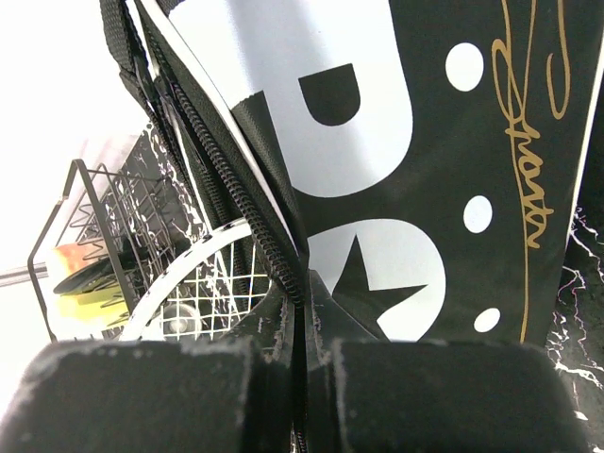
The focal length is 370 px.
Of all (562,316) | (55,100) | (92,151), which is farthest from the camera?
(92,151)

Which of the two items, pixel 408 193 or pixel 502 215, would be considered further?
pixel 502 215

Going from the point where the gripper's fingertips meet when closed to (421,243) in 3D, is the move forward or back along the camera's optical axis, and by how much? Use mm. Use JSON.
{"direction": "forward", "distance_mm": 24}

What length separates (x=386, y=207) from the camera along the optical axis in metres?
0.160

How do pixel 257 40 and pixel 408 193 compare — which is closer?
pixel 257 40

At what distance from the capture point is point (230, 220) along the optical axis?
0.130 metres

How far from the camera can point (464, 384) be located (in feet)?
0.104

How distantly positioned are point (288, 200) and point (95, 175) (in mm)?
646

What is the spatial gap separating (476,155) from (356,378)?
6.59 inches

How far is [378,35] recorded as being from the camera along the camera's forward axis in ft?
0.443

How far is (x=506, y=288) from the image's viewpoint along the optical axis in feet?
0.705

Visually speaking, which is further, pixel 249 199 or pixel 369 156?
pixel 369 156

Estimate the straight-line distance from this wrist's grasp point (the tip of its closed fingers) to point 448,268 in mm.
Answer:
83

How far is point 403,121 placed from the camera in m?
0.151

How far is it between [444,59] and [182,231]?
487 mm

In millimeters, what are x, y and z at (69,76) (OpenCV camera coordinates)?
(-286, -186, 443)

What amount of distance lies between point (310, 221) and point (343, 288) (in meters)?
0.036

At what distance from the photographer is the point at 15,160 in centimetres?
53.1

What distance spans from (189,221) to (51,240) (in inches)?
15.31

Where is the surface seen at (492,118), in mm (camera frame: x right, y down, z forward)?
(87, -52, 171)

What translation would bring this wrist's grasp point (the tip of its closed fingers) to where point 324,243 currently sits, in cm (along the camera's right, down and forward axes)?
(0.9, -1.4, 0.1)

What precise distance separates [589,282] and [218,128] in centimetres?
26.9

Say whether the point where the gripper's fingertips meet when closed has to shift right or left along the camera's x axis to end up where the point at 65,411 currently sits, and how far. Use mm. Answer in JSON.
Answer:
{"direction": "left", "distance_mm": 18}

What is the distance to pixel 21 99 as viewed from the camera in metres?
0.441

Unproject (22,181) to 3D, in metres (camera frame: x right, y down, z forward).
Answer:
(-0.450, -0.078, 0.580)

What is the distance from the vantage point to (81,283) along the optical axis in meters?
0.551

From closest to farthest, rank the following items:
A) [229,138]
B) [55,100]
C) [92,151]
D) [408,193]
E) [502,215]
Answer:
1. [229,138]
2. [408,193]
3. [502,215]
4. [55,100]
5. [92,151]
